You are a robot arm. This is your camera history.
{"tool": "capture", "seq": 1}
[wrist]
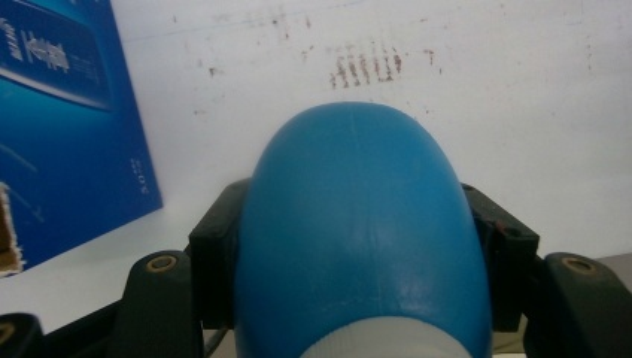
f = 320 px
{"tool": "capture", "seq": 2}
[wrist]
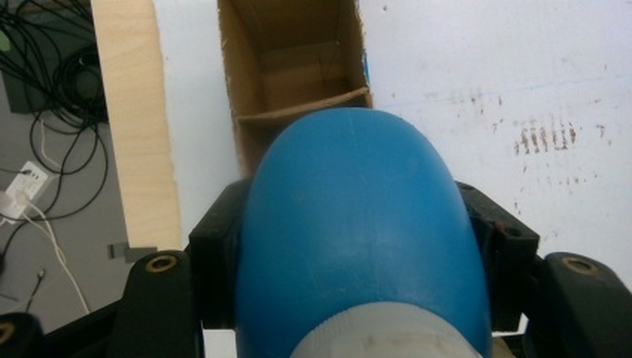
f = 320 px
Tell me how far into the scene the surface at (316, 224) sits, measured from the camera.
Approx. 6.9 centimeters
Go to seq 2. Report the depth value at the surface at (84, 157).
Approx. 109.1 centimeters
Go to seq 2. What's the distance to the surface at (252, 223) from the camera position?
Approx. 7.8 centimeters
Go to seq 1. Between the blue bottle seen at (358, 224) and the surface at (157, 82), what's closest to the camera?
The blue bottle seen at (358, 224)
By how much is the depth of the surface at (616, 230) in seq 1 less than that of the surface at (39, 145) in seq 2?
74.5 centimeters
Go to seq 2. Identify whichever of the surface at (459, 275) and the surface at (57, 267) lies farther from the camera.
The surface at (57, 267)
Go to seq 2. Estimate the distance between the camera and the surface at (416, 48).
Approx. 38.1 centimeters
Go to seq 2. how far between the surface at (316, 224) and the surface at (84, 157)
Approx. 129.3 centimeters
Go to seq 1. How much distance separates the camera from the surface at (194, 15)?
Approx. 30.4 centimeters
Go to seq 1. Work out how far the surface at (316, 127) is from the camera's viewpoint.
Approx. 8.8 centimeters
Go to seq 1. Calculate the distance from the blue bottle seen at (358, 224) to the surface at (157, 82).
Approx. 30.9 centimeters
